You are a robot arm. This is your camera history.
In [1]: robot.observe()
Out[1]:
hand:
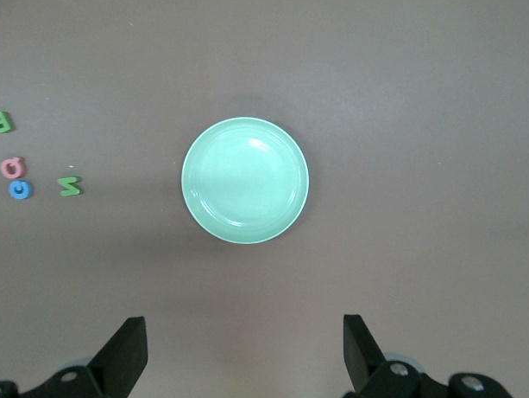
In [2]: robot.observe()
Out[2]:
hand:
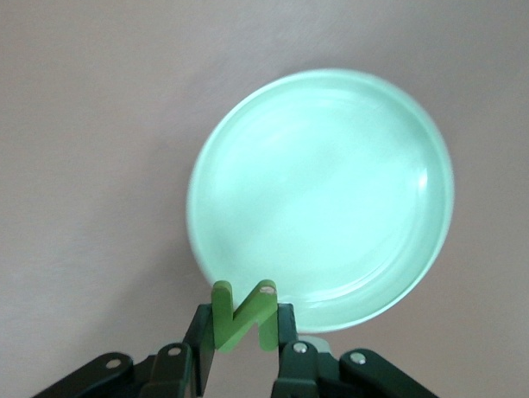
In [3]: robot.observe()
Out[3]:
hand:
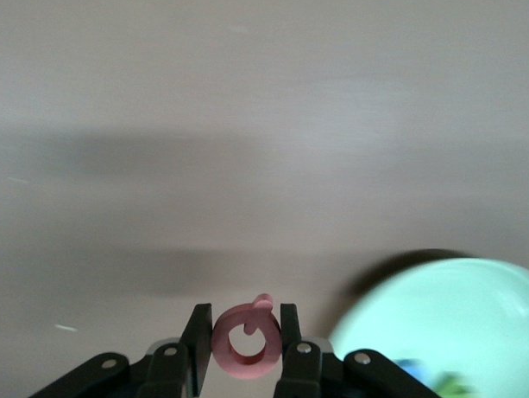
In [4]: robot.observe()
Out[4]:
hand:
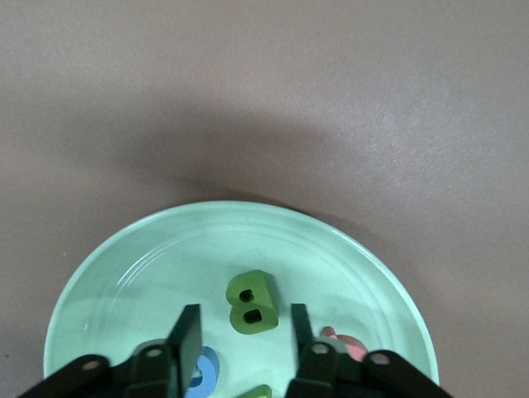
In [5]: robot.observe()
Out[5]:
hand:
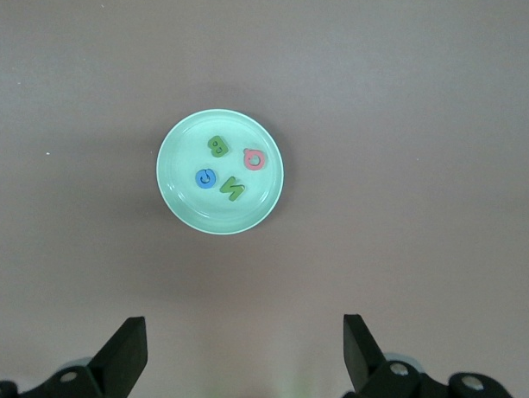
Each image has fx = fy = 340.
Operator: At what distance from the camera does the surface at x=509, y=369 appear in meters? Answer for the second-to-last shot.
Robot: 0.177 meters.
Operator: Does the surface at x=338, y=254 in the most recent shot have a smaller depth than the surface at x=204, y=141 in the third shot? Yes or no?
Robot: No.
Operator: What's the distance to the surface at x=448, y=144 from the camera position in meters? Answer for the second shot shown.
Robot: 0.269 meters.
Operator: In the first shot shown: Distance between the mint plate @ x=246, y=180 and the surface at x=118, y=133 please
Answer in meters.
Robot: 0.220 meters.
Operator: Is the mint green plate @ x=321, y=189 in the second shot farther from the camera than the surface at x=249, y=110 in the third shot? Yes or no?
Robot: Yes.
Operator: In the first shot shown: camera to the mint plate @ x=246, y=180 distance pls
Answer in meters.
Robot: 0.541 meters.
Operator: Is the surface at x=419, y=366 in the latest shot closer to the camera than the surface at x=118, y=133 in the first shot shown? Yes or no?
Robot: No.
